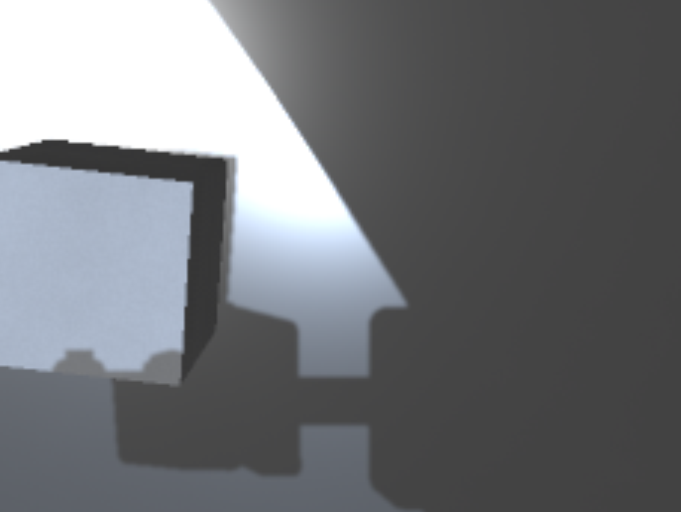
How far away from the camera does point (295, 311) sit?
0.216 metres

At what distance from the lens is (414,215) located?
0.210 metres

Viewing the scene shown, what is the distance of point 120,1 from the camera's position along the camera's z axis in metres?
0.205

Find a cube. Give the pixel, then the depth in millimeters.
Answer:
(99, 260), 179 millimeters

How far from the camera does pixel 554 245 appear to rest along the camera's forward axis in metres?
0.210

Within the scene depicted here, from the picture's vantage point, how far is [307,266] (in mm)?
213

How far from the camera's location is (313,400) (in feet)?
0.719
